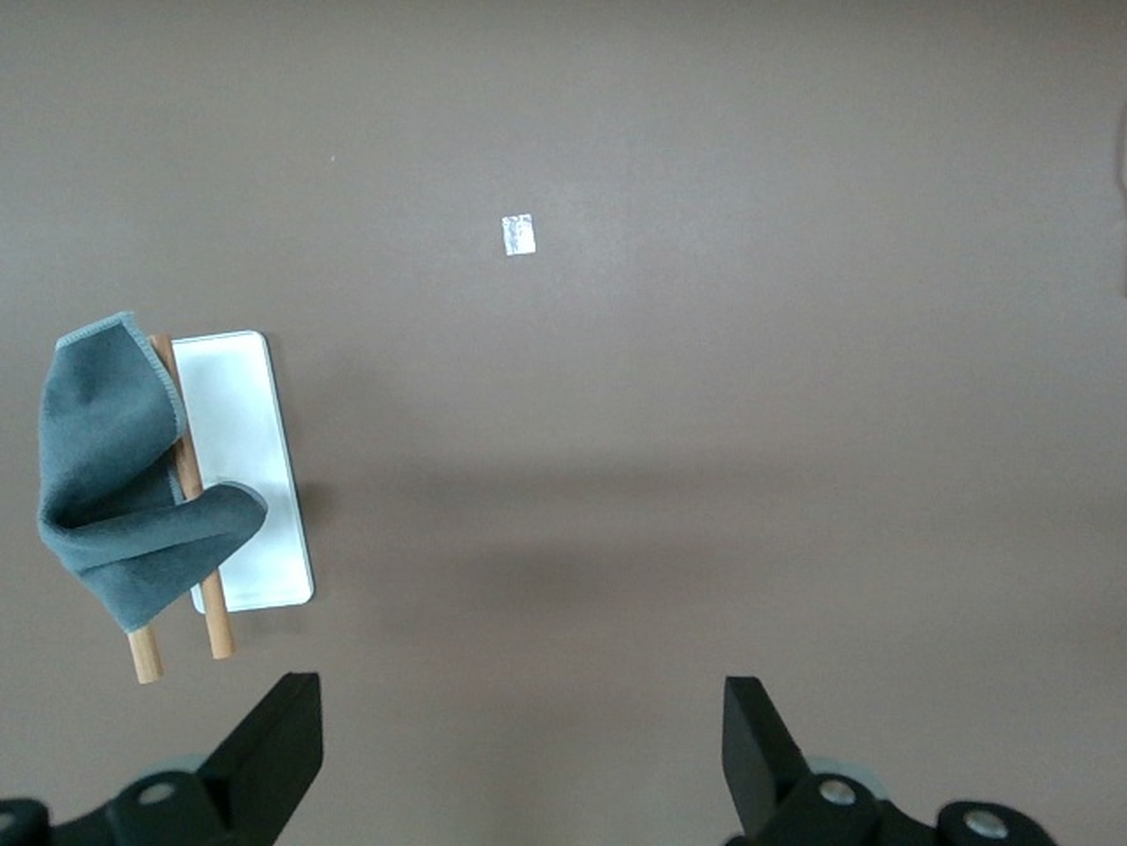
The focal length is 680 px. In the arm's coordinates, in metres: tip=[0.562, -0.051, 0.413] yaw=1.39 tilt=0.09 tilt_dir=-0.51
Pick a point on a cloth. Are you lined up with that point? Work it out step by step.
Cloth: pixel (118, 524)
Spot straight below the gripper: (572, 417)
Gap right in the image: about -0.275 m
Gap up in the image: about -0.035 m
Image right, in the arm's axes = (cos(yaw), sin(yaw)) = (cos(1.39), sin(1.39)) = (0.180, 0.984)
Image up, in the arm's axes = (-sin(yaw), cos(yaw)) = (-0.984, 0.180)
Move = gap right * image right + gap up * image up = -0.275 * (0.180, 0.984) + (-0.035) * (-0.984, 0.180) = (-0.015, -0.277) m
New position = tip + move = (0.562, -0.051) + (-0.015, -0.277) = (0.547, -0.328) m
Length of the move = sqrt((-0.015)^2 + (-0.277)^2) = 0.277 m
Lined up (within 0.02 m)? 0.277 >= 0.02, so no
